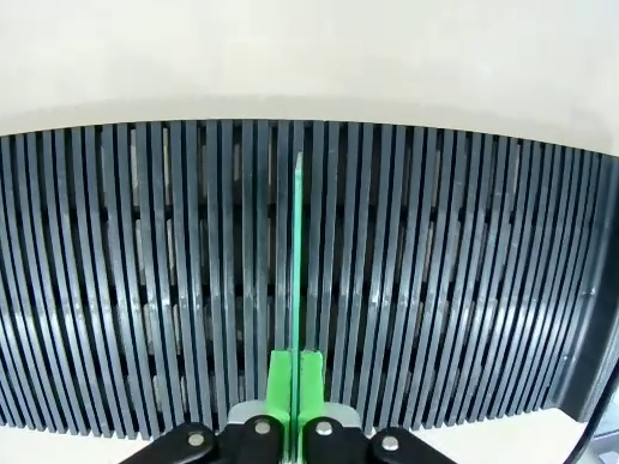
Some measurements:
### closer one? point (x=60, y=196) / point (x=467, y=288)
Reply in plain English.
I'd say point (x=60, y=196).

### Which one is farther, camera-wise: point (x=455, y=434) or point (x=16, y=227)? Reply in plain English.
I'd go with point (x=455, y=434).

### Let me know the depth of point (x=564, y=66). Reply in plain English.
Roughly 0.217 meters.

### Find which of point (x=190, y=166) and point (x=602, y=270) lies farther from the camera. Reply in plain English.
The farther one is point (x=602, y=270).

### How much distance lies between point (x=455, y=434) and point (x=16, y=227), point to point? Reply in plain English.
About 0.311 meters apart.

